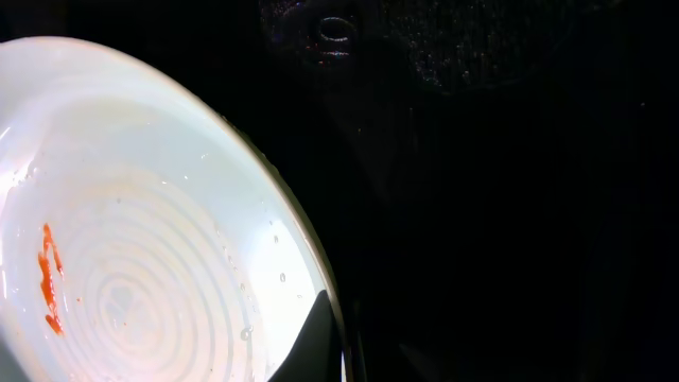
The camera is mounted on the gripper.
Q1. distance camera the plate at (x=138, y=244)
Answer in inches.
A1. The camera is 4.6 inches from the plate at (x=138, y=244).

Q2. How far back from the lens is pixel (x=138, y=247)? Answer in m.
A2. 0.116 metres or so.

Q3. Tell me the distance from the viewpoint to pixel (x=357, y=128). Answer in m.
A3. Estimated at 0.092 metres.

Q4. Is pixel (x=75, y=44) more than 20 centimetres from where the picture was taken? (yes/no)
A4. No.

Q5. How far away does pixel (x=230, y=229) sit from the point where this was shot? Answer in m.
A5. Close to 0.103 metres.

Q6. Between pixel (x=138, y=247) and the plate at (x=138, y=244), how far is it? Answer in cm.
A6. Close to 0.1 centimetres.

